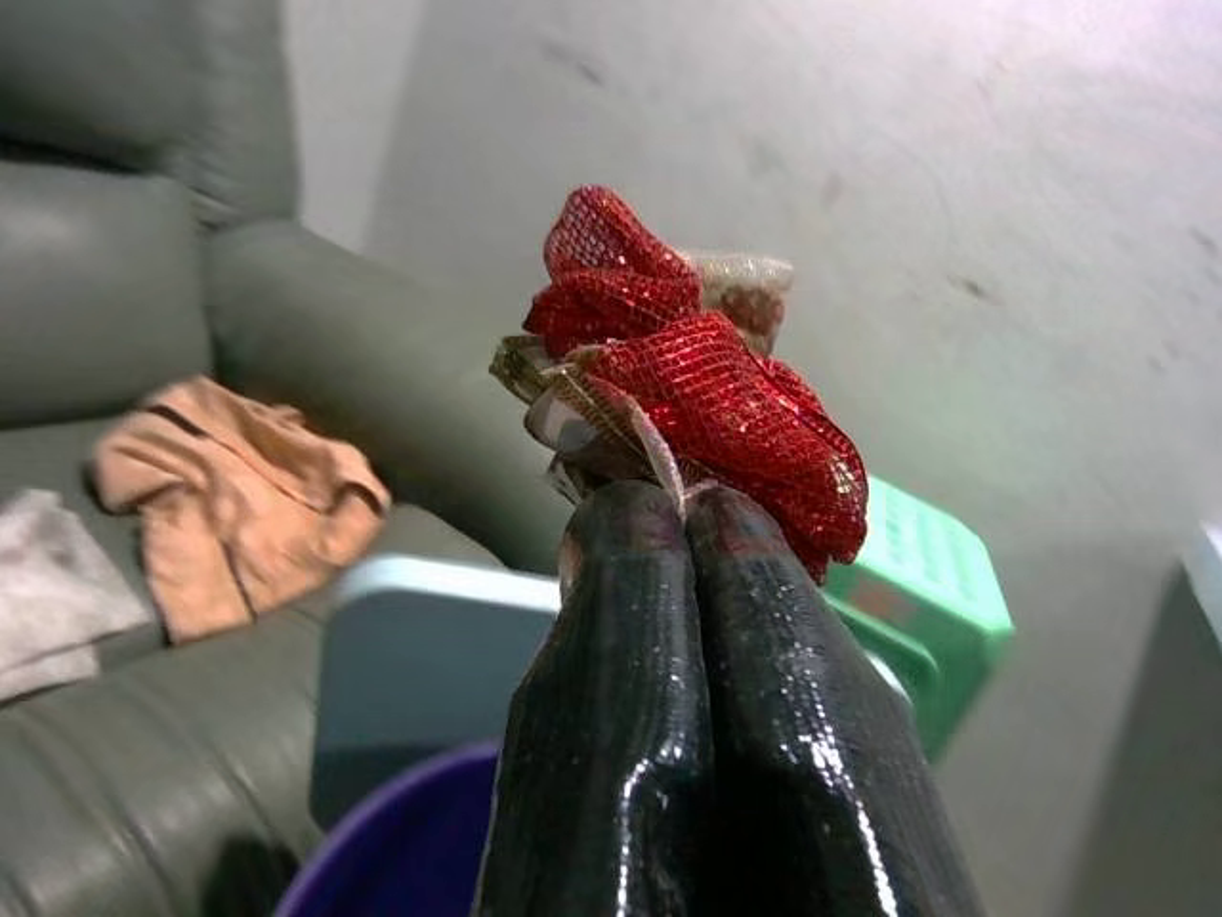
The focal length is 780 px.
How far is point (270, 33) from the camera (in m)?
0.920
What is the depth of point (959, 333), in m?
0.976
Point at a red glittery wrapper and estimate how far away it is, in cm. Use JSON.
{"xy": [739, 421], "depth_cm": 10.8}
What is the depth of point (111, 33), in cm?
78.4
